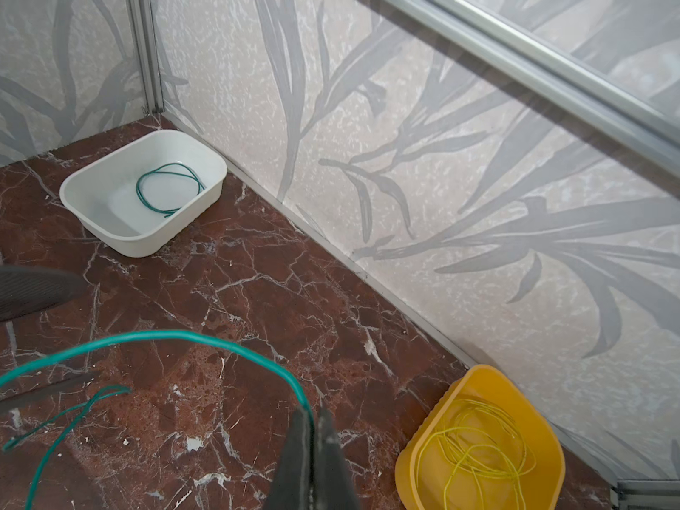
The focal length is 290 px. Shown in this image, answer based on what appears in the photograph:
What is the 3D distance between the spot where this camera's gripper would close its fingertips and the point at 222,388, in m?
0.353

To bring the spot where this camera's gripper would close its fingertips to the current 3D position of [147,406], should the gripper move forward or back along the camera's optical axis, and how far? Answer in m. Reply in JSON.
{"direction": "forward", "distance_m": 0.248}

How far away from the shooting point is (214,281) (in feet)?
1.519

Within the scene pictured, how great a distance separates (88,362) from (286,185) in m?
0.437

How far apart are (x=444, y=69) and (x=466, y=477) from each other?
52.6cm

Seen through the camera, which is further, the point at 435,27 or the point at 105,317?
the point at 105,317

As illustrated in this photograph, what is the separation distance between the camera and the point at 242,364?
41.2 cm

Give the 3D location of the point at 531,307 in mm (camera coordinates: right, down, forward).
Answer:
(292, 76, 484)

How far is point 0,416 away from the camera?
28.3 cm

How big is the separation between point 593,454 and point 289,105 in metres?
0.796

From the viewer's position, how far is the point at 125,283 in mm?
408

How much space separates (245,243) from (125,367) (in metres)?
0.260

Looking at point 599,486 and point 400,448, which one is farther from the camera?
point 599,486

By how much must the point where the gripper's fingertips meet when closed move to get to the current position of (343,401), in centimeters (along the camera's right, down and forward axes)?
(1.4, 15.8, 34.5)

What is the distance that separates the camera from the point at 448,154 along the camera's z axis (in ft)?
1.381

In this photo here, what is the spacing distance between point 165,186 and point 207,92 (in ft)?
0.699

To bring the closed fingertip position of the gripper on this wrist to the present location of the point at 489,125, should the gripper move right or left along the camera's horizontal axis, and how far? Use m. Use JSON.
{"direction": "right", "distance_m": 0.193}

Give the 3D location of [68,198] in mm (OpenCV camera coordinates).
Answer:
(-410, -80, 387)

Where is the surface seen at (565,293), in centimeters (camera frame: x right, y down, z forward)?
(31.4, 5.1, 44.6)

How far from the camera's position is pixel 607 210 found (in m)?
0.371

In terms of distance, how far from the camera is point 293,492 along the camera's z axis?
60mm

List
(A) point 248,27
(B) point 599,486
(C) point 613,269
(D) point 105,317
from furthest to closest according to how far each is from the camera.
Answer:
(B) point 599,486
(A) point 248,27
(C) point 613,269
(D) point 105,317

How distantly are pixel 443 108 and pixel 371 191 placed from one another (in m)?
0.162

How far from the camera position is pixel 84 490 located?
0.924 feet

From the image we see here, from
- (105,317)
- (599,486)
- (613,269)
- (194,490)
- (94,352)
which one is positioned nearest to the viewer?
(194,490)

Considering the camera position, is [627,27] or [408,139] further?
[408,139]

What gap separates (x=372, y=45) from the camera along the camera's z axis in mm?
390
